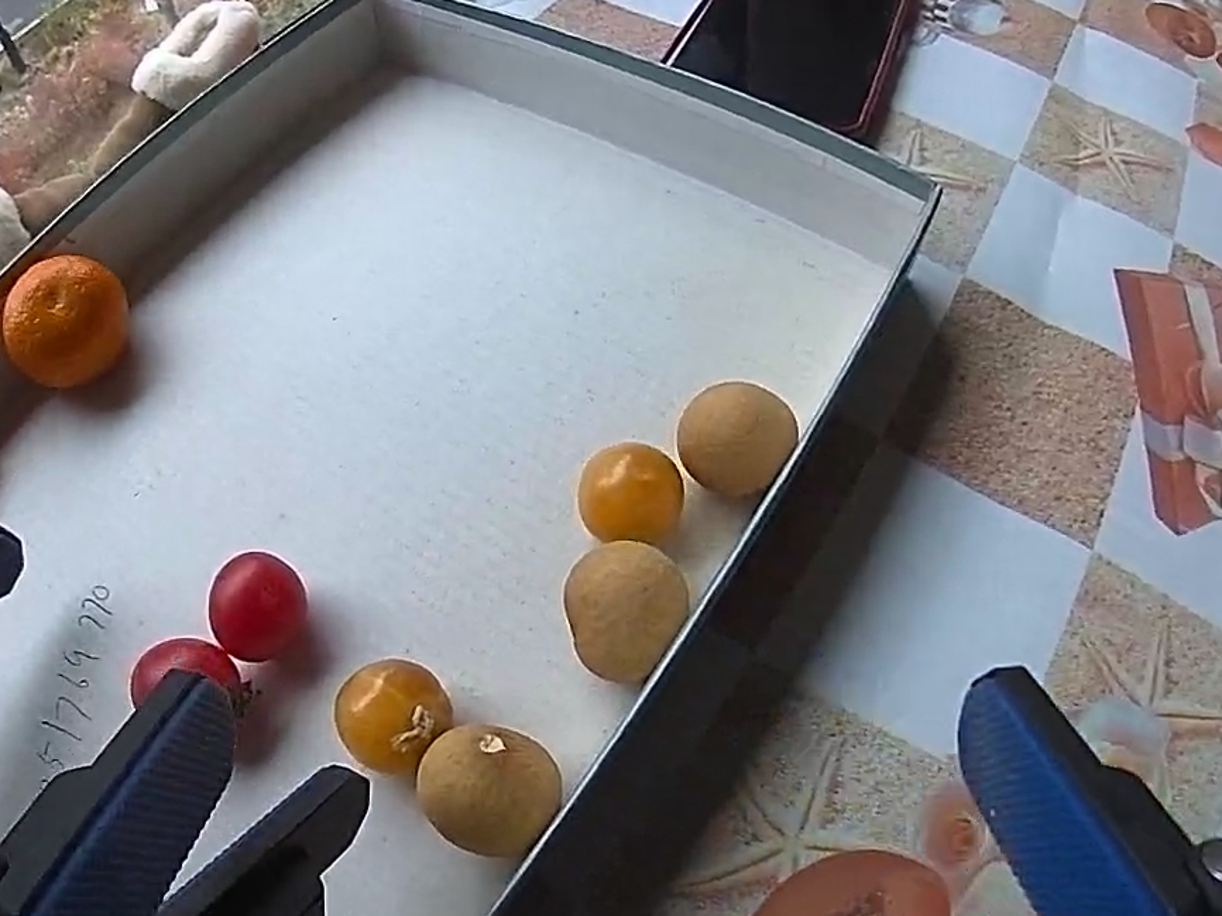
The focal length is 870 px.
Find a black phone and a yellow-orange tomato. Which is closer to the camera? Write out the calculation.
Black phone: pixel (807, 17), depth ≈ 29.8 cm
Yellow-orange tomato: pixel (627, 494), depth ≈ 18.4 cm
Compare the depths: 18.4 < 29.8
Closer: yellow-orange tomato
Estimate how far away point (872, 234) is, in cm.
23.3
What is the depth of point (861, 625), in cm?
18.7
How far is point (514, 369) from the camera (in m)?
0.22
